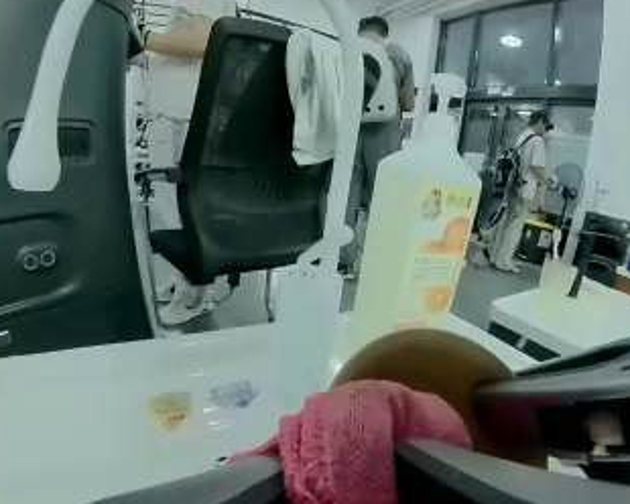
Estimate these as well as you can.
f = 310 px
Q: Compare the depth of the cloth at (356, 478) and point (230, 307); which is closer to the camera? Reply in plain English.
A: In the depth comparison of the cloth at (356, 478) and point (230, 307), the closer one is the cloth at (356, 478).
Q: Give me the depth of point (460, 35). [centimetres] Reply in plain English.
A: The depth of point (460, 35) is 521.1 cm.
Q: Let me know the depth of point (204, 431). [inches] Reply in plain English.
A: In camera coordinates, point (204, 431) has a depth of 8.8 in.
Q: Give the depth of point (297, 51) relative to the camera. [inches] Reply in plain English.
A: The distance from the camera to point (297, 51) is 25.0 in.
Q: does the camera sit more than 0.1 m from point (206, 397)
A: yep
